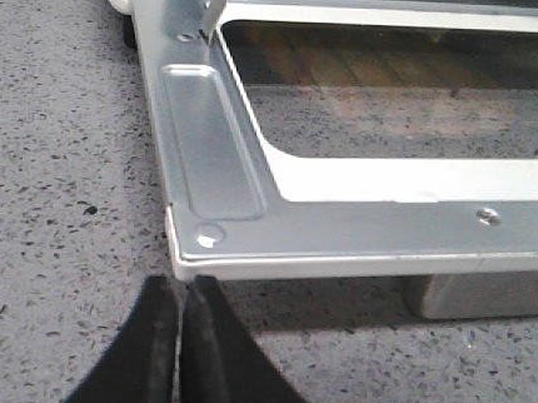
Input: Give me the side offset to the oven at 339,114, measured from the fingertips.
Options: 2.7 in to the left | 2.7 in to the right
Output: 2.7 in to the right
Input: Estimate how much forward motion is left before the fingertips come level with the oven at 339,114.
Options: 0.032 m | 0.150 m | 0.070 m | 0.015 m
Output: 0.150 m
